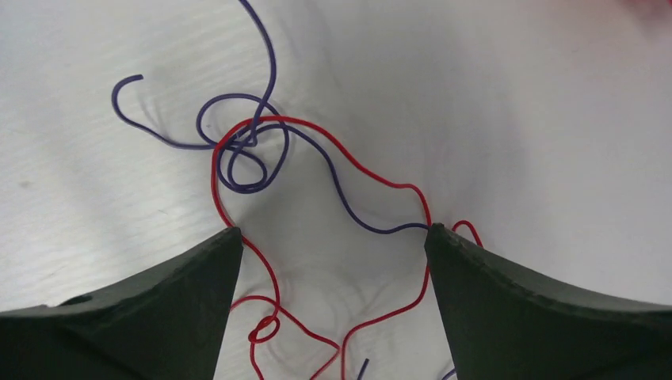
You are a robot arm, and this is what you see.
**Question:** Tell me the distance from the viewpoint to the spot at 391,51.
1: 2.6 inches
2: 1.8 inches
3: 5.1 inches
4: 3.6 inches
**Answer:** 3

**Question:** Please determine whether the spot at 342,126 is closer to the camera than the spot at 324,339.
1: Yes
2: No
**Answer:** 1

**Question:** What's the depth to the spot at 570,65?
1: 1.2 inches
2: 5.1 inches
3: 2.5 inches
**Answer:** 2

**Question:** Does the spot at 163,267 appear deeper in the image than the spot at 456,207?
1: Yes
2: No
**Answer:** 2

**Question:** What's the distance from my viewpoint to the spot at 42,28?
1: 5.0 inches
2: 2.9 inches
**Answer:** 1

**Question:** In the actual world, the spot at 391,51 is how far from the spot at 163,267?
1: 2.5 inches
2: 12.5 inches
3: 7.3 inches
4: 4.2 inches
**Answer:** 4

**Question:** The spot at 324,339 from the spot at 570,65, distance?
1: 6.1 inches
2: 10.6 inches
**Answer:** 1

